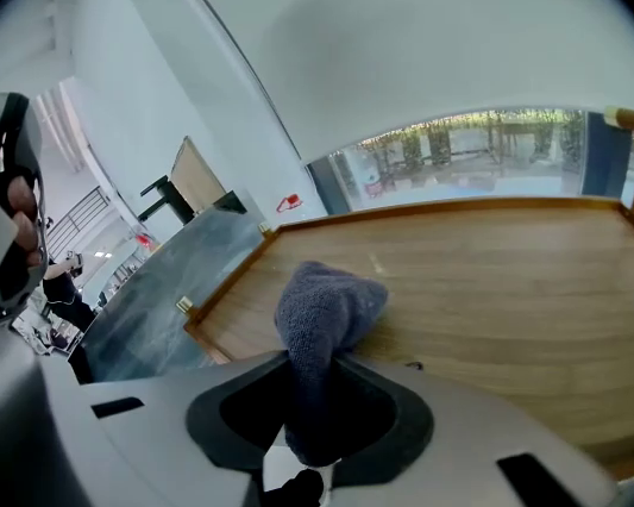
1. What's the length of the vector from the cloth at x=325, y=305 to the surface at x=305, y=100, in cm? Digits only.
53.5
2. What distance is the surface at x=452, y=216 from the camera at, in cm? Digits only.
20.9
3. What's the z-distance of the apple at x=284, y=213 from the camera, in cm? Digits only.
Not found
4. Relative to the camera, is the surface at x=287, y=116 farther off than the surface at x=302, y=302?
Yes
